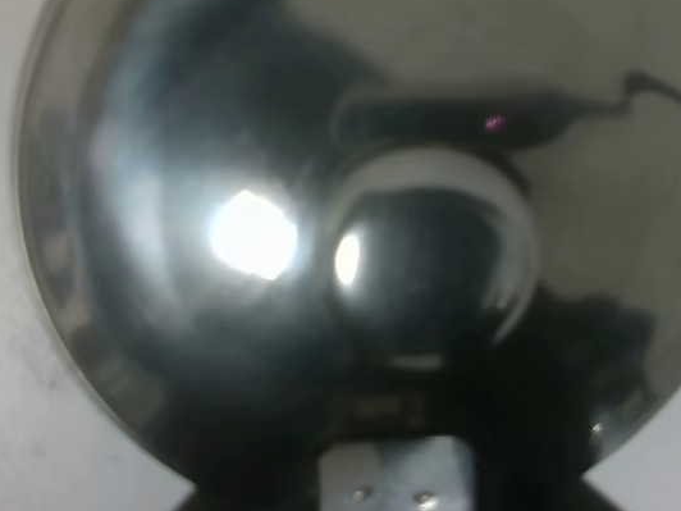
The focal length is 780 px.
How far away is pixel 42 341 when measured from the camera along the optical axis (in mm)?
171

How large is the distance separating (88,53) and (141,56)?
0.035ft

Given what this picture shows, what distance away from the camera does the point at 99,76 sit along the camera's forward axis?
0.522 ft

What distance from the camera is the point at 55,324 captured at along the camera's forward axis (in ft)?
0.556

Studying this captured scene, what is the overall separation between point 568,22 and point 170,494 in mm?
139

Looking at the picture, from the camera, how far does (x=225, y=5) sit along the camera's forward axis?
0.161 metres

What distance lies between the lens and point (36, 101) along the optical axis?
0.160 meters

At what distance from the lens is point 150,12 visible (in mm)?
158

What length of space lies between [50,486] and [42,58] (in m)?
0.094

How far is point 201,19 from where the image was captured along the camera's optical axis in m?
0.160

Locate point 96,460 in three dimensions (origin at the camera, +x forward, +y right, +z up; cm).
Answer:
(17.8, -5.5, -4.6)

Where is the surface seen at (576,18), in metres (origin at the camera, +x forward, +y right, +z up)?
(0.170, 0.051, 0.051)

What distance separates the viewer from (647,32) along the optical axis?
17.2 cm

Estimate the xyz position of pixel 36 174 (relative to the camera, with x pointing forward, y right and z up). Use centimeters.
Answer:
(16.3, -6.3, 1.7)

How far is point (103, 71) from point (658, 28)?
11.9 cm

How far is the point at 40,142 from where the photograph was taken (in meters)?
0.161
